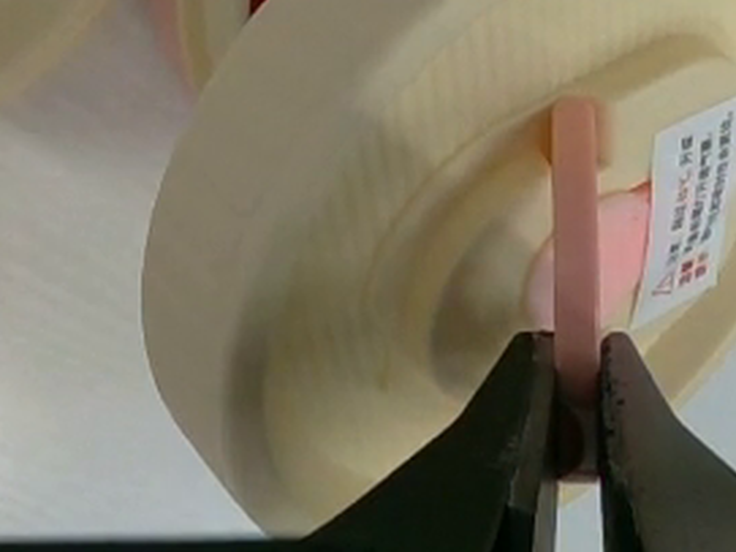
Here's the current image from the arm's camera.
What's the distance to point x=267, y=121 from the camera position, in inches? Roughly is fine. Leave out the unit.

5

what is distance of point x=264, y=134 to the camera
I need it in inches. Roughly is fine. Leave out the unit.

5

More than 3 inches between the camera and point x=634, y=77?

Yes

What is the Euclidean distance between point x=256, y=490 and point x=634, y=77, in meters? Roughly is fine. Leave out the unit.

0.07

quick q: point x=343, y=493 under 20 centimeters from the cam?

Yes

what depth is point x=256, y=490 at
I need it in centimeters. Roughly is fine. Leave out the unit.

14

